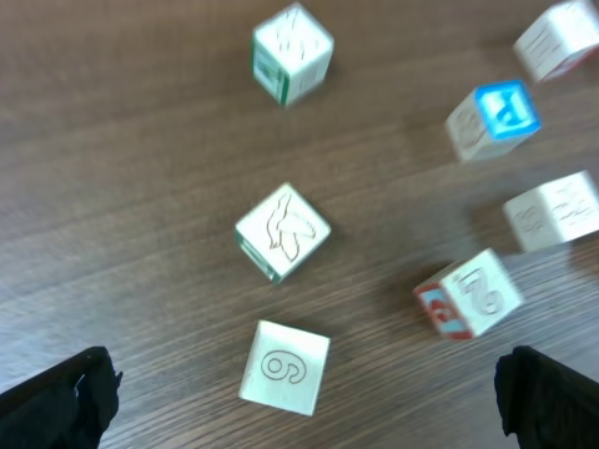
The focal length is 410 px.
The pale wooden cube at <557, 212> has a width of 3.0 cm.
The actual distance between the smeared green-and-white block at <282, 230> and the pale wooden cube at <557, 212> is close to 13.5 cm.
